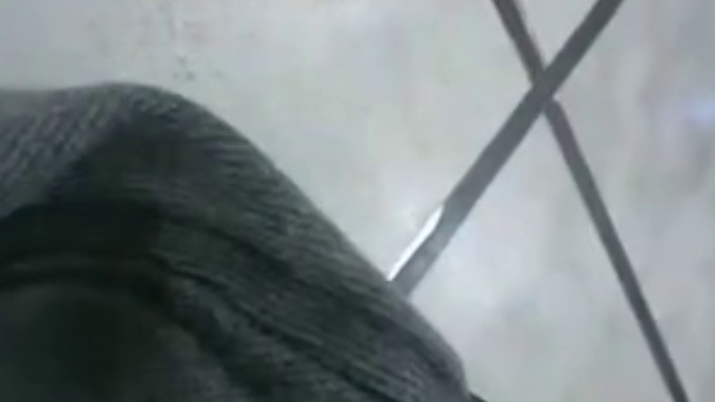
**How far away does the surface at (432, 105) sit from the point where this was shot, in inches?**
66 in

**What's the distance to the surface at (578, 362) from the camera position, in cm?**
208 cm

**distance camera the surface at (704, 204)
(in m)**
2.55 m

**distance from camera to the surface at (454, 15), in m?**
1.71 m

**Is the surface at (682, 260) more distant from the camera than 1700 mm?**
Yes

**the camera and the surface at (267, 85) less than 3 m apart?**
Yes

